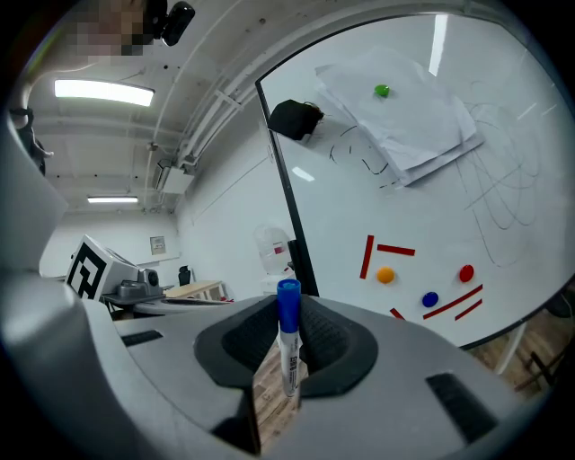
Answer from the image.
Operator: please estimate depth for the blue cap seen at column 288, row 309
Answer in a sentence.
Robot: The camera sees the blue cap seen at column 288, row 309 at a depth of 9.8 centimeters.
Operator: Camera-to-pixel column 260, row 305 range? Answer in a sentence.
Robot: In camera coordinates, pixel column 260, row 305 has a depth of 8.7 centimeters.
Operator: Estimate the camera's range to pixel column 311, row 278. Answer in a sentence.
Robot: In camera coordinates, pixel column 311, row 278 has a depth of 27.5 centimeters.
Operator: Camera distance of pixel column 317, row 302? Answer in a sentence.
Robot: In this image, the depth of pixel column 317, row 302 is roughly 9.0 centimeters.
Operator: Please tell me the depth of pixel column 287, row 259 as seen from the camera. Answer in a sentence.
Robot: From the viewpoint of this photo, pixel column 287, row 259 is 130.3 centimeters away.
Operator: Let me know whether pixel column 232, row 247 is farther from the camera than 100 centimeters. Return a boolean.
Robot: True
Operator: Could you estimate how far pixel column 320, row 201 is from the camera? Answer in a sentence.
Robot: Pixel column 320, row 201 appears at a camera distance of 25.8 centimeters.
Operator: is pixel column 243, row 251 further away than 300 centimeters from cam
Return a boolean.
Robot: False
